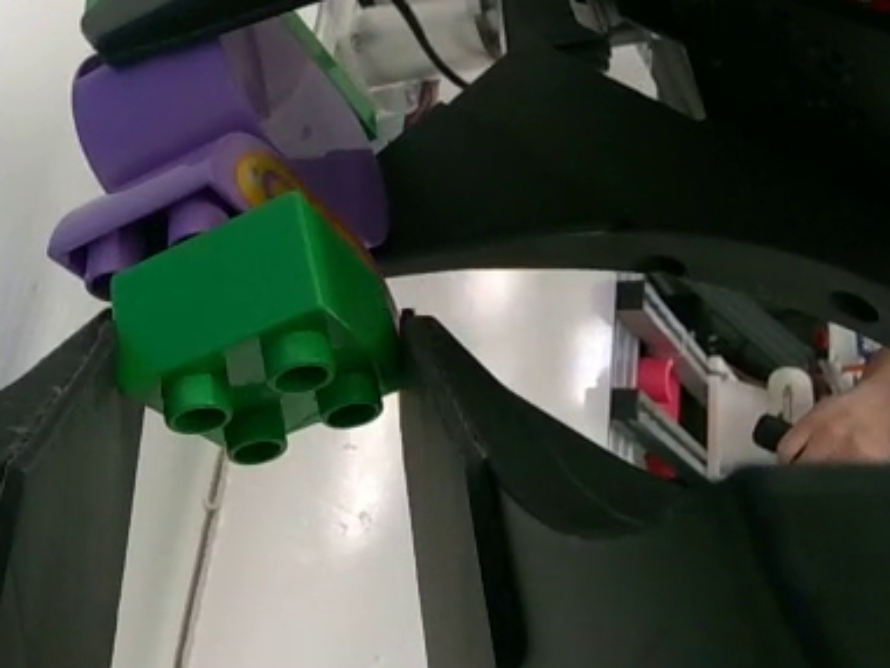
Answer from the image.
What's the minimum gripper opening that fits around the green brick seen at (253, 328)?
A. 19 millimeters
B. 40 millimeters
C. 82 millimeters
B
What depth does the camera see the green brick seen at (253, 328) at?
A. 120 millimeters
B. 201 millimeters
A
